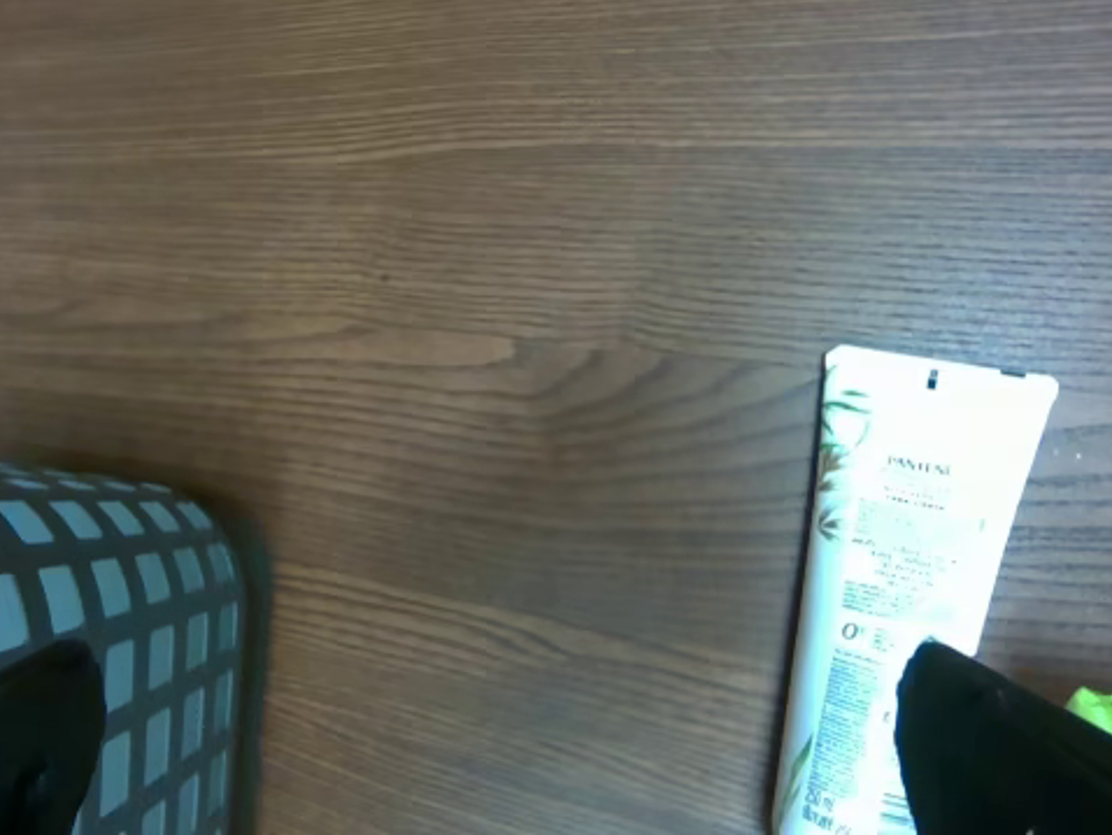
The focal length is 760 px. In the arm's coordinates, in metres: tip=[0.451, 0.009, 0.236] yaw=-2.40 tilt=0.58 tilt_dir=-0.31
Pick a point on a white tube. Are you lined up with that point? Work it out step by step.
White tube: pixel (934, 424)
Where the gripper would land: (657, 521)
Gap right in the image ≈ 0.102 m
Gap up in the image ≈ 0.042 m
Image right, in the arm's axes = (cos(yaw), sin(yaw)) = (cos(-2.40), sin(-2.40)) = (-0.737, -0.675)
Image up, in the arm's axes = (-sin(yaw), cos(yaw)) = (0.675, -0.737)
Move = gap right × image right + gap up × image up = 0.102 × (-0.737, -0.675) + 0.042 × (0.675, -0.737) = (-0.047, -0.100) m
Goal = tip + move = (0.451, 0.009) + (-0.047, -0.100) = (0.404, -0.091) m
Length of the move = √((-0.047)² + (-0.100)²) = 0.110 m
Lined up (within 0.02 m)? 0.110 ≥ 0.02, so no
